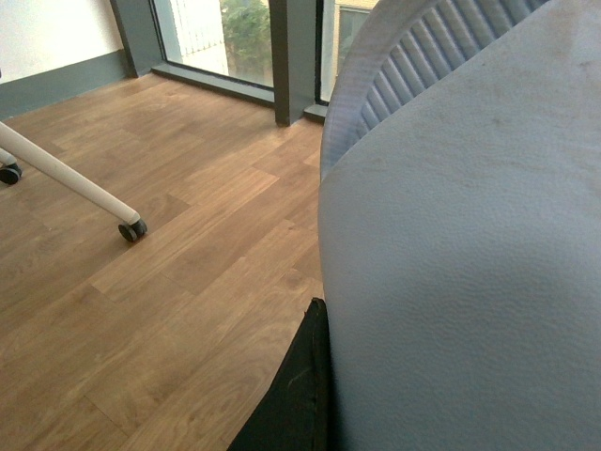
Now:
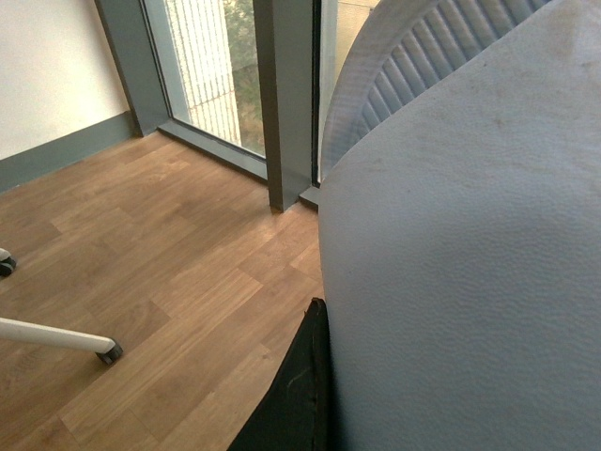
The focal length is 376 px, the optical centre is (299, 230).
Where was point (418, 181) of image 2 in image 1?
moved
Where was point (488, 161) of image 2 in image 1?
moved
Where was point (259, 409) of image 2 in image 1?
on the gripper
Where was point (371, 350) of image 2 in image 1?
on the gripper
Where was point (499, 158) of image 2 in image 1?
moved
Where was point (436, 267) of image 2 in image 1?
moved
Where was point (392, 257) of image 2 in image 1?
moved
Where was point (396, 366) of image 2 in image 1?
on the gripper
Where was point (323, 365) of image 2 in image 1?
on the gripper
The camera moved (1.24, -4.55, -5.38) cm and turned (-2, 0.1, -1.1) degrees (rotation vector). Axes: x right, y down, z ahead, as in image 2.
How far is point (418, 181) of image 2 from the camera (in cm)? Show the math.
Match in image 1: it moved, so can't triangulate
Depth ≈ 7.1 cm
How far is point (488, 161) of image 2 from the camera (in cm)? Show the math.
Match in image 1: it moved, so can't triangulate
Depth ≈ 6.6 cm
